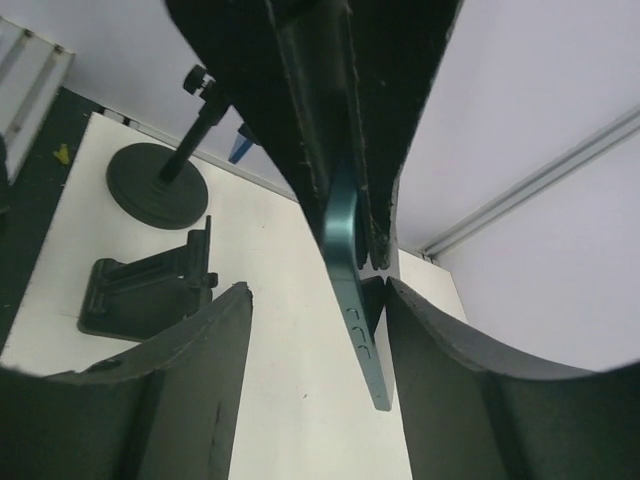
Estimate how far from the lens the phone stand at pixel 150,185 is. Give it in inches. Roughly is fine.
17 in.
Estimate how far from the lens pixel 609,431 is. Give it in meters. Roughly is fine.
0.04 m.
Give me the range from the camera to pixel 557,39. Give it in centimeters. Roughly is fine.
51 cm.
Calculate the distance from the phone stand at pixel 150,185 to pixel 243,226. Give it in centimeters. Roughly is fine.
13 cm.
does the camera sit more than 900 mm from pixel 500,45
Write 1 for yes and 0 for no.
0
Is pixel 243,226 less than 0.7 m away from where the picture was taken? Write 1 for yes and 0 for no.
1
